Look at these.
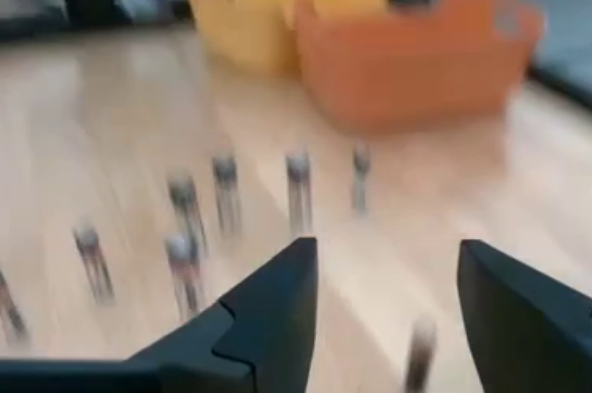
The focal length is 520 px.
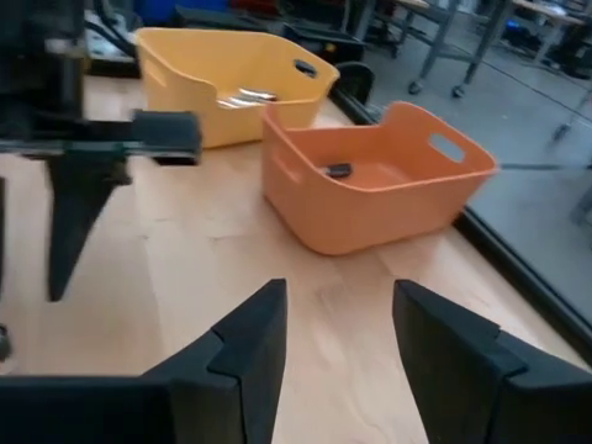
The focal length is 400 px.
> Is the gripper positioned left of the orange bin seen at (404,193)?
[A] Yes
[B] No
[A] Yes
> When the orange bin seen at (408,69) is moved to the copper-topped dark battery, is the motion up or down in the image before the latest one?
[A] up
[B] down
[B] down
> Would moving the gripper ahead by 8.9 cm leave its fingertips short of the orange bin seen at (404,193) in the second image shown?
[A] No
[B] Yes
[B] Yes
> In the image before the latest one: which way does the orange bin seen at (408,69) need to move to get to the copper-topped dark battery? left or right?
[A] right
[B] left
[B] left
